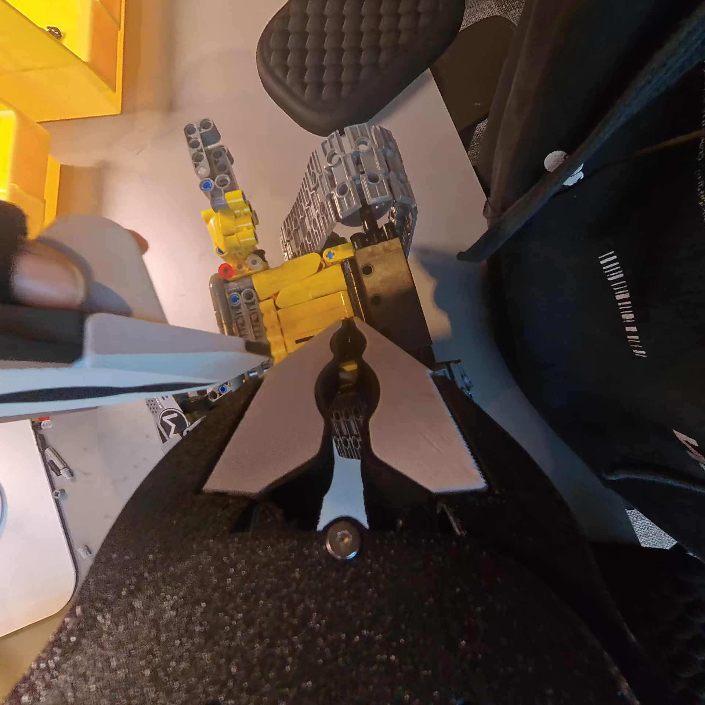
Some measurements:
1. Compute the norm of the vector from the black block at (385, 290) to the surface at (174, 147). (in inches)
11.2
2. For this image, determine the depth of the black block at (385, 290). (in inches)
5.6
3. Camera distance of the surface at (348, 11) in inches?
10.0
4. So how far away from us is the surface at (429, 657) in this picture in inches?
1.6
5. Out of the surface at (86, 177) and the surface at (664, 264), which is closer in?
surface at (664, 264)
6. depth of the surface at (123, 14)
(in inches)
11.3
